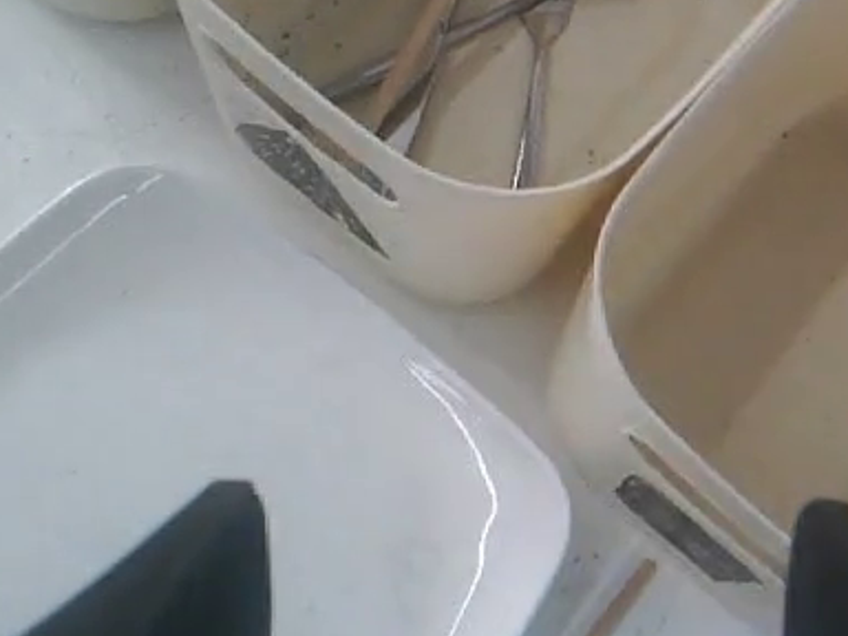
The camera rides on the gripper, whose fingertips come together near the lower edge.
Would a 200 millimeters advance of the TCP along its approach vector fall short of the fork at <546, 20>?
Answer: yes
